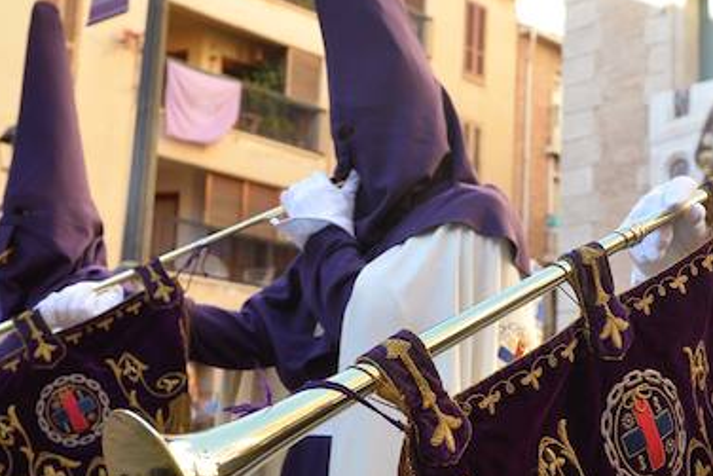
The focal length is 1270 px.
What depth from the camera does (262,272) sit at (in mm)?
22044

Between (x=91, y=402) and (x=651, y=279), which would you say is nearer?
(x=651, y=279)

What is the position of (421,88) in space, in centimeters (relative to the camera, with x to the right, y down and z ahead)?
(17, -38, 328)

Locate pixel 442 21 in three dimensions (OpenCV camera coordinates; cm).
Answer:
(166, -416, 2464)

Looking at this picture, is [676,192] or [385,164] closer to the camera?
[676,192]

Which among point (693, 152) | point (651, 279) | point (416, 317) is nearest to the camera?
point (651, 279)

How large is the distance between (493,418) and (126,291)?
7.19 ft

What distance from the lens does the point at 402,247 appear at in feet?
10.2

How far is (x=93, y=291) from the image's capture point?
143 inches

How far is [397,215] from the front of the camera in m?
3.27

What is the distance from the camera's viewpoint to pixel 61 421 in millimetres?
3439

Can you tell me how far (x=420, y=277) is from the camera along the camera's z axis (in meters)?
3.03

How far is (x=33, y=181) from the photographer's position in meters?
4.30

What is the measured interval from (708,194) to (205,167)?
19.2 metres

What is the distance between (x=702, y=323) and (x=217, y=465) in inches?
38.4

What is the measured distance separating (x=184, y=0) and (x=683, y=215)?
1967cm

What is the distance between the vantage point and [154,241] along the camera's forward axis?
69.9 feet

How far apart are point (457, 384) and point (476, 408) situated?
1.07 meters

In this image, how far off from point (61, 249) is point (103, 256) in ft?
0.73

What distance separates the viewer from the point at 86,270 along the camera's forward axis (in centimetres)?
422

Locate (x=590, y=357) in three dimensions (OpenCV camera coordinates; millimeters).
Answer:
(379, 194, 2048)

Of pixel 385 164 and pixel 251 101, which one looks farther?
pixel 251 101

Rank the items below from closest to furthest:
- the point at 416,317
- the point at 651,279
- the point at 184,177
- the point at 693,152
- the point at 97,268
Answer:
the point at 651,279
the point at 416,317
the point at 97,268
the point at 693,152
the point at 184,177
